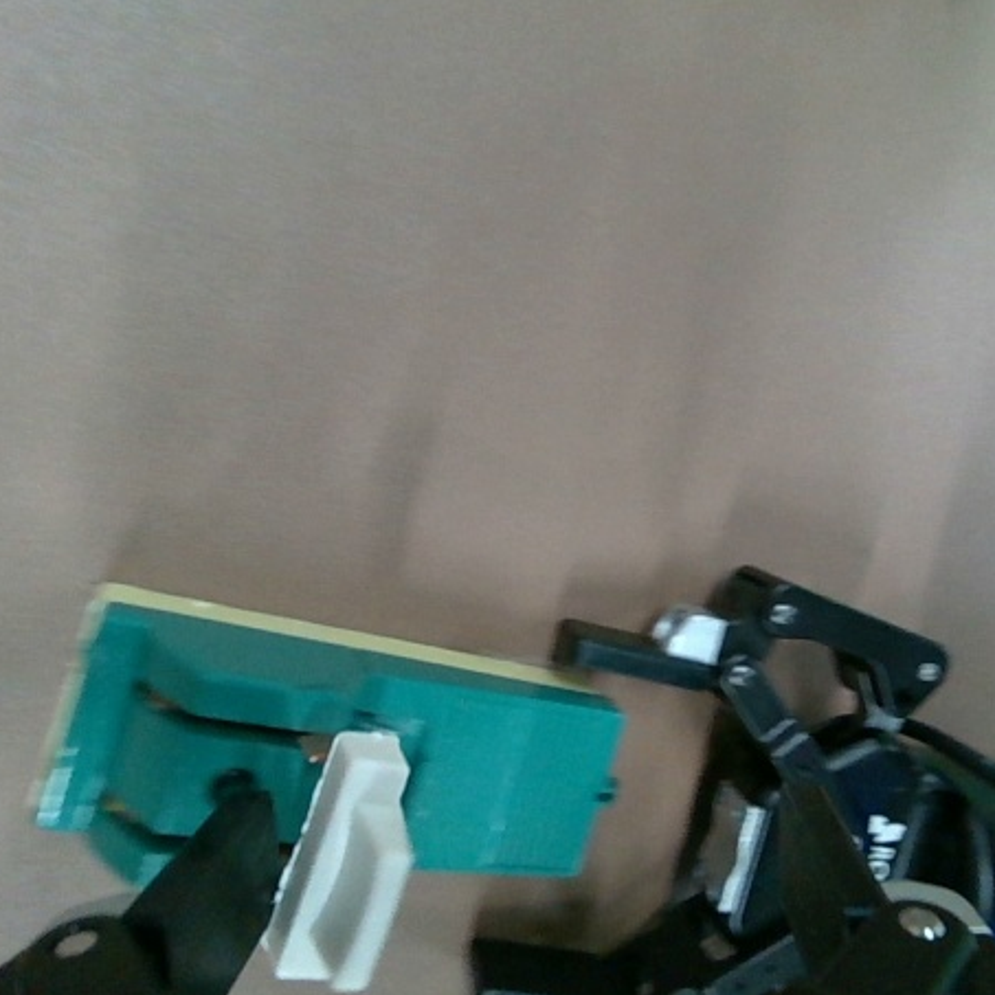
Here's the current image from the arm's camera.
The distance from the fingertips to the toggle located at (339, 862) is 40 mm.
